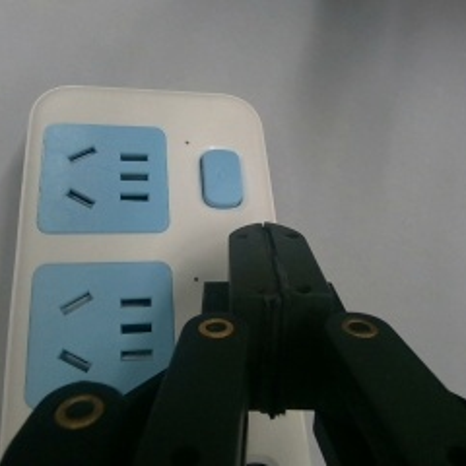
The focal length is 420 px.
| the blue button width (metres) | 0.011 |
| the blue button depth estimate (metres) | 0.122 |
